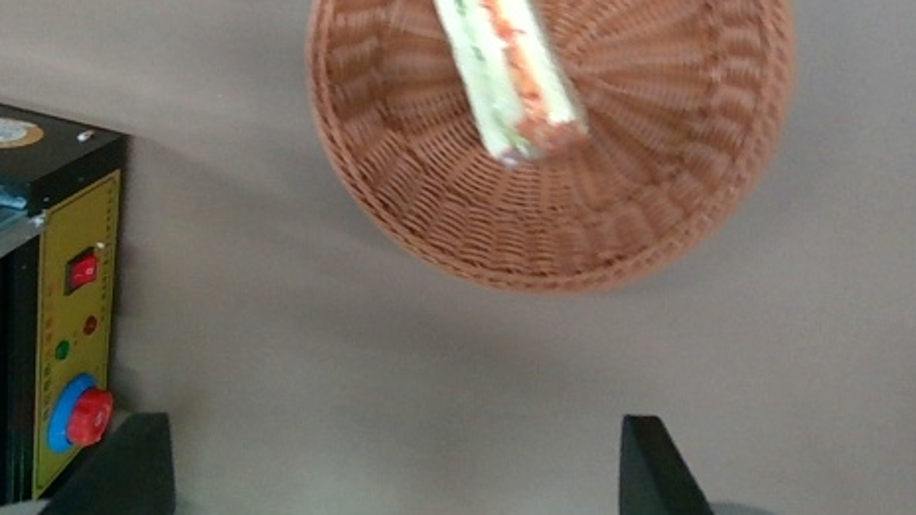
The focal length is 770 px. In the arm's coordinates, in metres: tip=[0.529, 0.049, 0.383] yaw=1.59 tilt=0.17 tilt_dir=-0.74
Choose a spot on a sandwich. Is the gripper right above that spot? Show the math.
Sandwich: pixel (504, 52)
Going straight down, the gripper lands at: (489, 143)
Gap right in the picture ≈ 0.006 m
Gap up in the picture ≈ 0.045 m
Picture right, in the arm's axes = (cos(yaw), sin(yaw)) = (cos(1.59), sin(1.59)) = (-0.019, 1.000)
Picture up, in the arm's axes = (-sin(yaw), cos(yaw)) = (-1.000, -0.019)
Move = gap right × picture right + gap up × picture up = 0.006 × (-0.019, 1.000) + 0.045 × (-1.000, -0.019) = (-0.045, 0.005) m
Goal = tip + move = (0.529, 0.049) + (-0.045, 0.005) = (0.484, 0.054) m
Distance to move = √((-0.045)² + 0.005²) = 0.045 m
Lined up (within 0.02 m)? 0.045 ≥ 0.02, so no
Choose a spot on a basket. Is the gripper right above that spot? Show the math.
Basket: pixel (672, 172)
Going straight down, the gripper lands at: (489, 143)
Gap right in the picture ≈ 0.114 m
Gap up in the picture ≈ -0.044 m
Picture right, in the arm's axes = (cos(yaw), sin(yaw)) = (cos(1.59), sin(1.59)) = (-0.019, 1.000)
Picture up, in the arm's axes = (-sin(yaw), cos(yaw)) = (-1.000, -0.019)
Move = gap right × picture right + gap up × picture up = 0.114 × (-0.019, 1.000) + (-0.044) × (-1.000, -0.019) = (0.042, 0.115) m
Goal = tip + move = (0.529, 0.049) + (0.042, 0.115) = (0.571, 0.164) m
Distance to move = √(0.042² + 0.115²) = 0.122 m
Lined up (within 0.02 m)? 0.122 ≥ 0.02, so no
